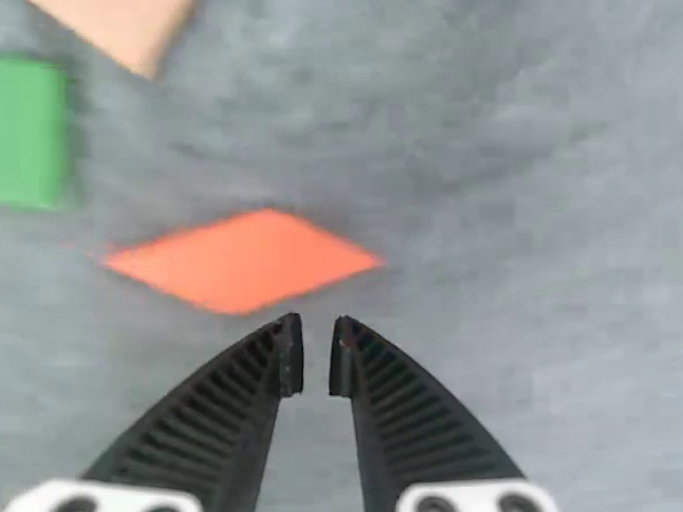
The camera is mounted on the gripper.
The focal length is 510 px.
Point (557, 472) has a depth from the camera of one hundred eighty-seven millimetres.
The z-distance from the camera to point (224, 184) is one hundred forty-seven millimetres.
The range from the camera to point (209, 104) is one hundred forty-two millimetres.
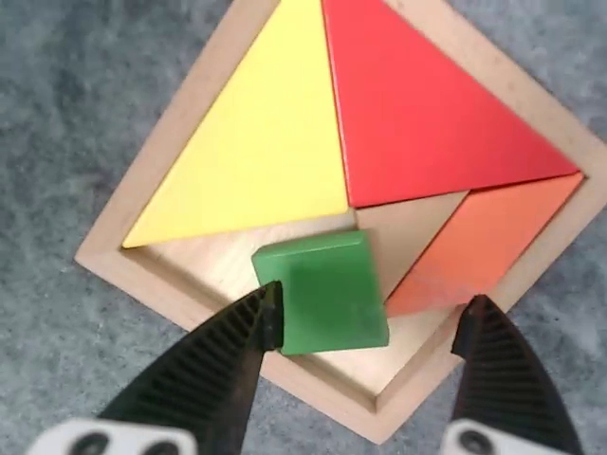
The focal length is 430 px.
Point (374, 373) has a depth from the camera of one hundred forty-nine millimetres.
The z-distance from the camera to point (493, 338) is one hundred one millimetres.
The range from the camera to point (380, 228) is one hundred twenty-nine millimetres.
